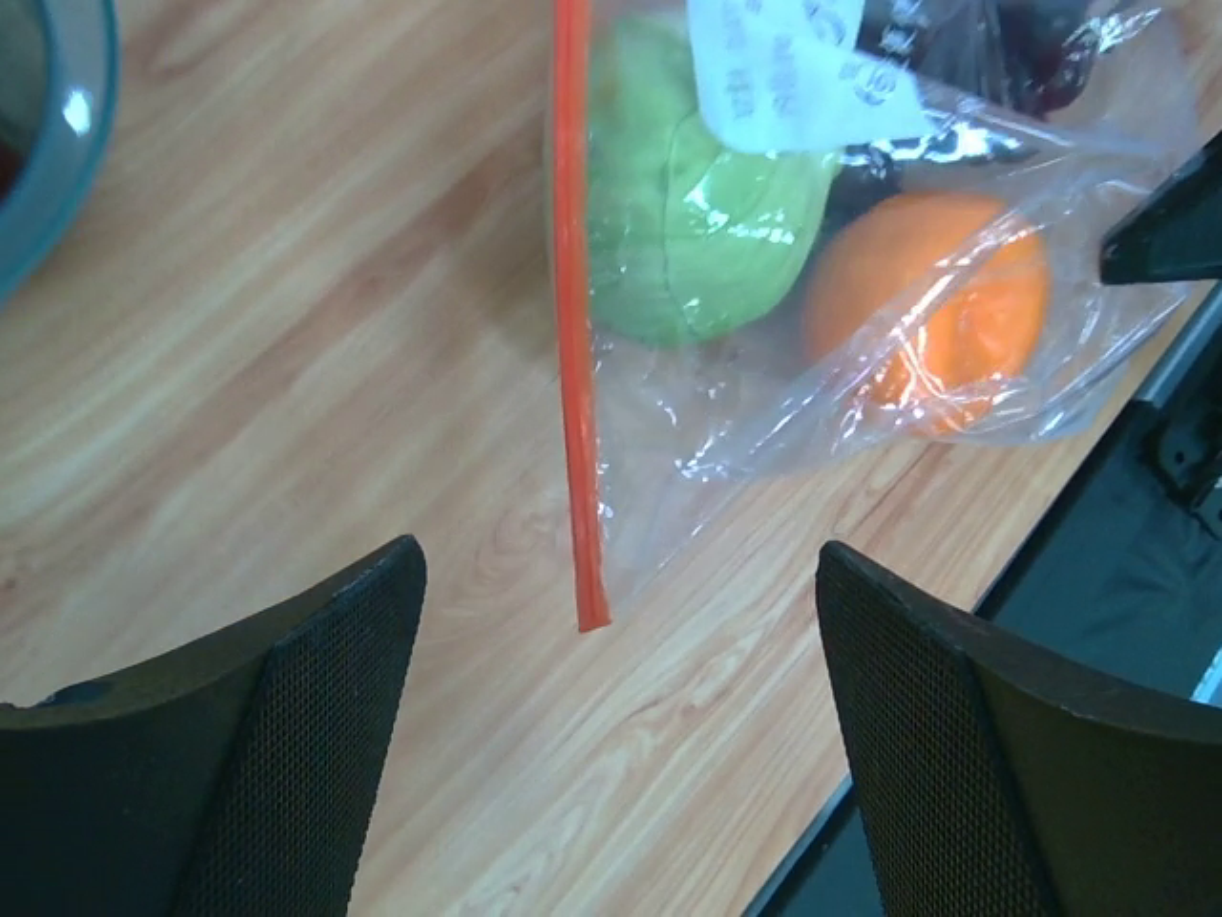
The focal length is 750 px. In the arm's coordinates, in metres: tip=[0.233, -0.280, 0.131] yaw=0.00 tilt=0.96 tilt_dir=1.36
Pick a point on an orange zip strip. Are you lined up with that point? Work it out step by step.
Orange zip strip: at (583, 488)
Spot straight below the gripper: (587, 559)
Offset right in the image ≈ -0.001 m
Offset up in the image ≈ 0.016 m
Image right, in the arm's axes = (cos(yaw), sin(yaw)) = (cos(0.00), sin(0.00)) = (1.000, 0.000)
Image up, in the arm's axes = (-sin(yaw), cos(yaw)) = (0.000, 1.000)
Move = offset right × image right + offset up × image up = -0.001 × (1.000, 0.000) + 0.016 × (0.000, 1.000) = (-0.001, 0.016) m
Target = tip + move = (0.233, -0.280) + (-0.001, 0.016) = (0.232, -0.264) m
Distance to move = √((-0.001)² + 0.016²) = 0.016 m
Lined up (within 0.02 m)? 0.016 < 0.02, so yes
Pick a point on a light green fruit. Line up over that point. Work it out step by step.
Light green fruit: at (701, 228)
Spot straight below the gripper: (587, 559)
Offset right in the image ≈ 0.032 m
Offset up in the image ≈ 0.085 m
Image right, in the arm's axes = (cos(yaw), sin(yaw)) = (cos(0.00), sin(0.00)) = (1.000, 0.000)
Image up, in the arm's axes = (-sin(yaw), cos(yaw)) = (0.000, 1.000)
Move = offset right × image right + offset up × image up = 0.032 × (1.000, 0.000) + 0.085 × (0.000, 1.000) = (0.032, 0.085) m
Target = tip + move = (0.233, -0.280) + (0.032, 0.085) = (0.265, -0.195) m
Distance to move = √(0.032² + 0.085²) = 0.091 m
Already lined up (within 0.02 m)? 0.091 ≥ 0.02, so no
